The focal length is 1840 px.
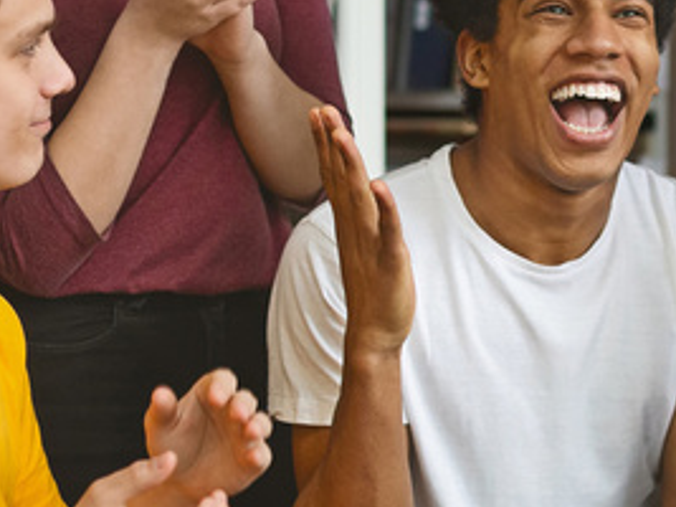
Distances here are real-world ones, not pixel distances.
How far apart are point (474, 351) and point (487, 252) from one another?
105 millimetres

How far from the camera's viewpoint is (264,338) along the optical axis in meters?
2.07

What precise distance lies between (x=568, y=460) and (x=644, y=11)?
0.47 metres

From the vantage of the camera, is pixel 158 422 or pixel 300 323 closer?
pixel 158 422

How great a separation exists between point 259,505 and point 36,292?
34 centimetres

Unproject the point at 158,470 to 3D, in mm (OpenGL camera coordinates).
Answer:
(-114, -139, -1195)

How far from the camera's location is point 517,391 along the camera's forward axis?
1790mm

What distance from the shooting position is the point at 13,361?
166 centimetres

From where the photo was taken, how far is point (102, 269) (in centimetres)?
197

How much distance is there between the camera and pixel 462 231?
183 cm

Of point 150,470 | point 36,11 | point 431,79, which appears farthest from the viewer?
point 431,79

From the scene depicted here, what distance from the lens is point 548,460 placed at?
1773 mm

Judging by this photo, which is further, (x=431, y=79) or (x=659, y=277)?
(x=431, y=79)

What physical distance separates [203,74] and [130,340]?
299 mm

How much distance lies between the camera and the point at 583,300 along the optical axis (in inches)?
72.0

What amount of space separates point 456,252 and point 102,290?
15.6 inches

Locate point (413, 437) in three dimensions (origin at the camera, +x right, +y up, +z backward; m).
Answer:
(0.07, -0.18, -1.76)

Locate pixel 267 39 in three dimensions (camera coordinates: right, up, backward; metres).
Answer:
(-0.08, 0.23, -2.04)

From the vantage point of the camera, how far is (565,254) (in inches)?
73.0

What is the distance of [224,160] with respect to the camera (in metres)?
2.02

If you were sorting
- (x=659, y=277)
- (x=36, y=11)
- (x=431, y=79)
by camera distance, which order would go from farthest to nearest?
(x=431, y=79)
(x=659, y=277)
(x=36, y=11)

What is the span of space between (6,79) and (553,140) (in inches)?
22.4

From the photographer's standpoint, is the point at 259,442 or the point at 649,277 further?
the point at 649,277
